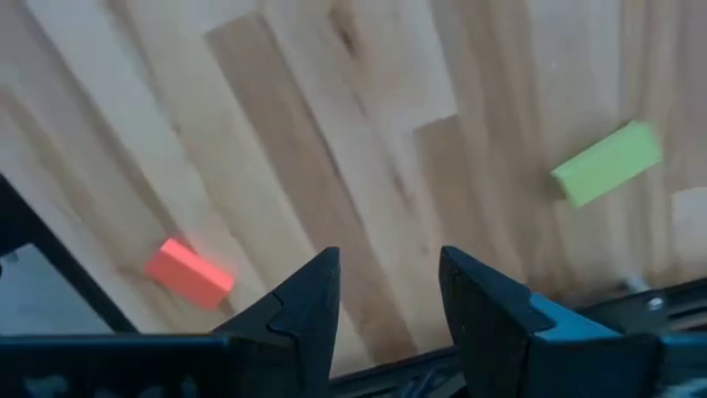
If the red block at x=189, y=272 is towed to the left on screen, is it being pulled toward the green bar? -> No.
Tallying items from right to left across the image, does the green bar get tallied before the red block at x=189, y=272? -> Yes.
